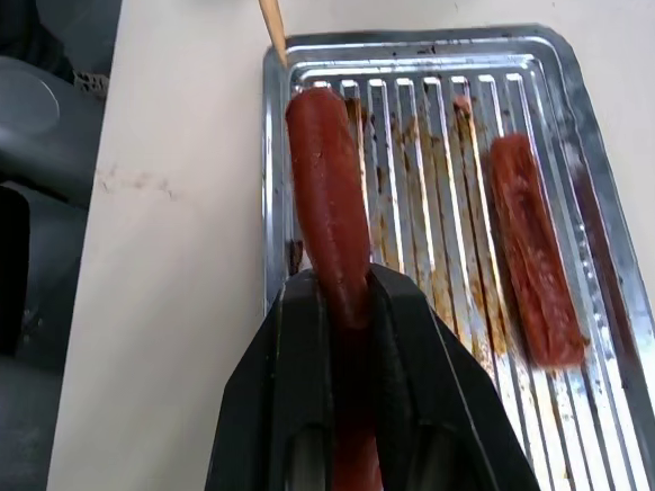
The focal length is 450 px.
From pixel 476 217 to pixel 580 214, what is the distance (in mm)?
42

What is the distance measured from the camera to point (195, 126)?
0.675 feet

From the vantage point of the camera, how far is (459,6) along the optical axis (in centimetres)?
23.0

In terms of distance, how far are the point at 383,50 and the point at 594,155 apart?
0.103 meters

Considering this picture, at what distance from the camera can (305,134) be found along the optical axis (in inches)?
3.66

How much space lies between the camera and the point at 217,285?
0.603 ft

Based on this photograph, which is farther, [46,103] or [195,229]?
[46,103]

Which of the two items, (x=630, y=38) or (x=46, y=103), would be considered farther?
(x=46, y=103)

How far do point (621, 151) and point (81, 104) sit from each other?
16.25 inches

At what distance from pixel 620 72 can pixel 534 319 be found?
0.454 feet

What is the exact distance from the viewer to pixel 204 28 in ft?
0.732

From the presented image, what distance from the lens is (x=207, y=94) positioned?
211 millimetres

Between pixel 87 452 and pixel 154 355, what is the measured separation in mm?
40

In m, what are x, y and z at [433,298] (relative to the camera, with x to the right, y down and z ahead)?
(0.043, 0.022, 0.180)

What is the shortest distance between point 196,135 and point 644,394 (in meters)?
0.210

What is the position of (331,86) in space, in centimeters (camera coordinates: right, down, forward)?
(0.2, -7.4, 20.5)

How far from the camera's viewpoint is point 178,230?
18.9 cm

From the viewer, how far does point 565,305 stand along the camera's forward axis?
0.537ft

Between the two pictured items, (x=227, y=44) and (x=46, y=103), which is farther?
(x=46, y=103)

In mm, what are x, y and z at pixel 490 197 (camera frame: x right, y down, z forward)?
(69, -20, 190)

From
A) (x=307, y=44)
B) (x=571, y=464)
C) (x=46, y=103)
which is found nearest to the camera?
(x=571, y=464)

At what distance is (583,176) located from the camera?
0.186 meters

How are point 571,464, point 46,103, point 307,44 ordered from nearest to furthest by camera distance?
point 571,464, point 307,44, point 46,103
